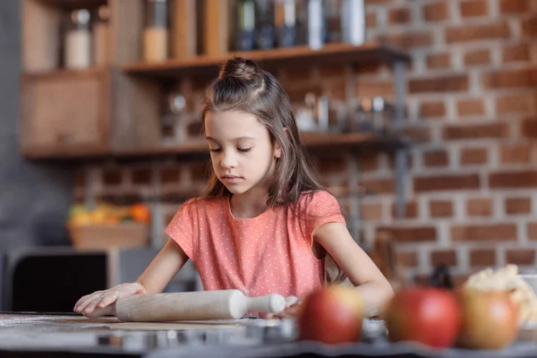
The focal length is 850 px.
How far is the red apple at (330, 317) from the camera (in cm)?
76.4
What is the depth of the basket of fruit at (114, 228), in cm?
305.3
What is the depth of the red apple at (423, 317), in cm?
74.6
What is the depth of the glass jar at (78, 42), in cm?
327.3
